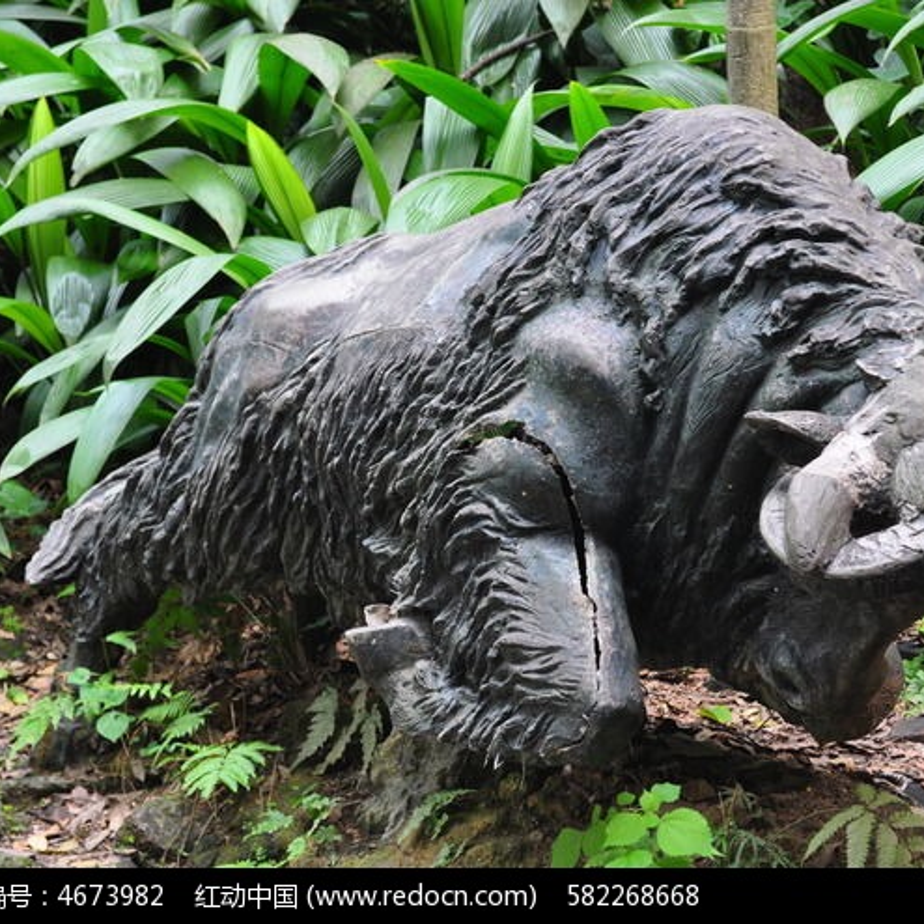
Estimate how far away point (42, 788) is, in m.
9.227
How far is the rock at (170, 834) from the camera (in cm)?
838.3
